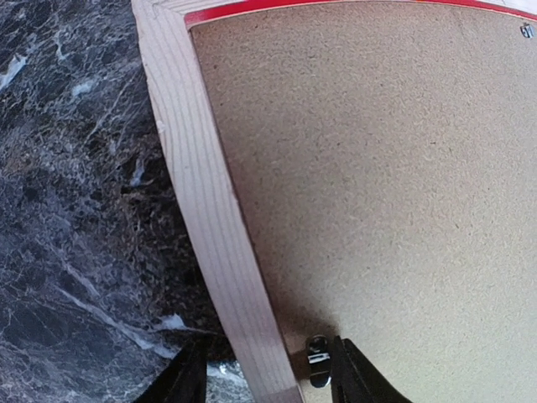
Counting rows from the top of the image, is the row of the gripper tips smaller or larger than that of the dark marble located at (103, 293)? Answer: larger
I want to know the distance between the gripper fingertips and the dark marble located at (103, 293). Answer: 64 mm
